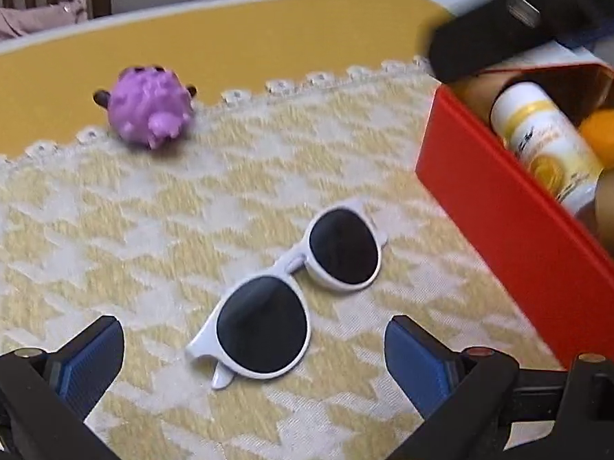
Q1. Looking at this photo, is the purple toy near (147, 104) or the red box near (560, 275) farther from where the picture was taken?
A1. the purple toy

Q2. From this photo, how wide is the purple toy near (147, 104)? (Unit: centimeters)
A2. around 4.9 centimeters

